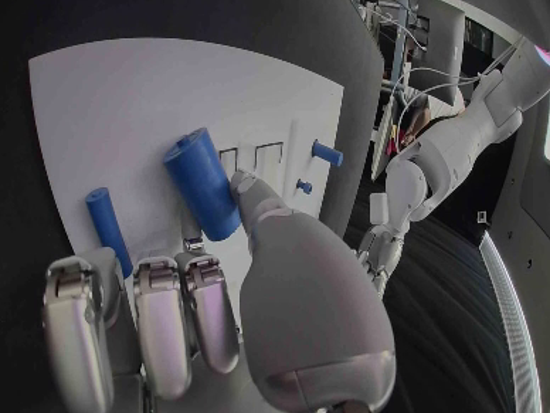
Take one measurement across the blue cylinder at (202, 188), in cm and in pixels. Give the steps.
Real span ≈ 3.2 cm
Endpoints: (183, 198), (227, 176)
Span in pixels = √((227 - 183)² + (198 - 176)²) = 49 px
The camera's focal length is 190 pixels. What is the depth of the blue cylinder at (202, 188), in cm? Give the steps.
Depth = focal length · real span / span in pixels = 190 · 3.2 / 49 = 12.4 cm
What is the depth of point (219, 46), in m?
0.119
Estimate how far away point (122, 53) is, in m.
0.078
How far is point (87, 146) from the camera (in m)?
0.083
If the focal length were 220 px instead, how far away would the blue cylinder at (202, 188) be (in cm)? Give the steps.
Depth = focal length · real span / span in pixels = 220 · 3.2 / 49 = 14.4 cm
